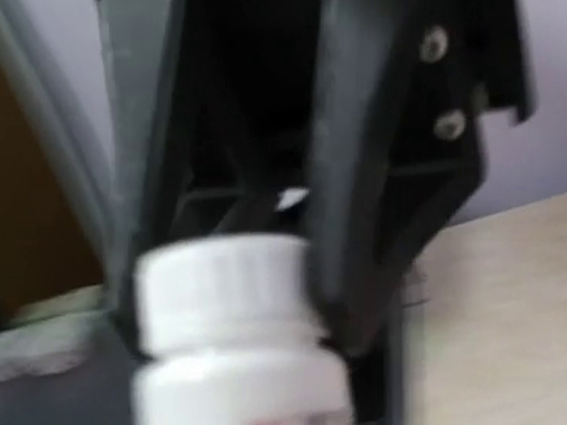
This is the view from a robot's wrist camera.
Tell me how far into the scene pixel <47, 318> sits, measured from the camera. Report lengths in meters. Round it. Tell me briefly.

It's about 0.91 m away.

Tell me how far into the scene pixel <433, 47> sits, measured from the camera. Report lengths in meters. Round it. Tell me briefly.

It's about 0.16 m away.

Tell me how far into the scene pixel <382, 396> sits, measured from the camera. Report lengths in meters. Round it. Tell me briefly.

It's about 0.56 m away.

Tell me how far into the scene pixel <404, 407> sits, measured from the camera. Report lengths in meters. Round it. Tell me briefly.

It's about 0.55 m away.

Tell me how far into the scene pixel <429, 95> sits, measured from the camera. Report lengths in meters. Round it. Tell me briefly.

It's about 0.16 m away.

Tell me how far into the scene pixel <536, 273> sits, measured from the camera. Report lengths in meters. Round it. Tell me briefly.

It's about 0.63 m away.

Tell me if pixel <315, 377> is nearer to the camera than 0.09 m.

no

